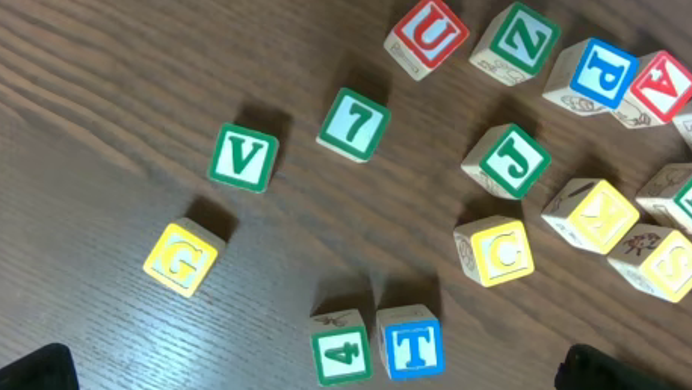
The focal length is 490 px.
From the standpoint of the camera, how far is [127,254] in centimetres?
27.9

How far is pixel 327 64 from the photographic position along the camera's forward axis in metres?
0.285

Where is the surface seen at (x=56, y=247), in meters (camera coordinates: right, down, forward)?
(-0.169, 0.030, 0.274)

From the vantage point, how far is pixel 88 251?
0.907 ft

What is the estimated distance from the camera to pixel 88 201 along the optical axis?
0.275m

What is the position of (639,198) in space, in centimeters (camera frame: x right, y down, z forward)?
(17.3, 0.2, 30.1)

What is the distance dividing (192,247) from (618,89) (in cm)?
24.1

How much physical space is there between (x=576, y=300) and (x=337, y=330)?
0.495ft

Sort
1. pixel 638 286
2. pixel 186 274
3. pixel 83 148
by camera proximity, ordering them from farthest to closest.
pixel 638 286 > pixel 83 148 > pixel 186 274

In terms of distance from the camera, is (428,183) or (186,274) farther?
(428,183)

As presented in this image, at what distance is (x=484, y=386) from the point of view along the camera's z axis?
0.995 ft

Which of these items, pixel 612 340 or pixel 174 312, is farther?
pixel 612 340

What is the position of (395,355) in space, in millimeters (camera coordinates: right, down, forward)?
(26, 87, 266)

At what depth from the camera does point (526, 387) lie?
30.6 cm

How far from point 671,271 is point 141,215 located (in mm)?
299

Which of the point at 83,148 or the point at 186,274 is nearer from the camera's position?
the point at 186,274

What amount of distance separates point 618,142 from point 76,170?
0.321m

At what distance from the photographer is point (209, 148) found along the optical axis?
0.280 metres

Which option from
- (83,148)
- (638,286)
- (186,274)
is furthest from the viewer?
(638,286)

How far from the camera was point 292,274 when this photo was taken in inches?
11.36

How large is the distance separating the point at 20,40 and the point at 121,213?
11.5 cm

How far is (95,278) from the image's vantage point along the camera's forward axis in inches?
10.93

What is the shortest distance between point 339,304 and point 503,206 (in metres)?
0.114
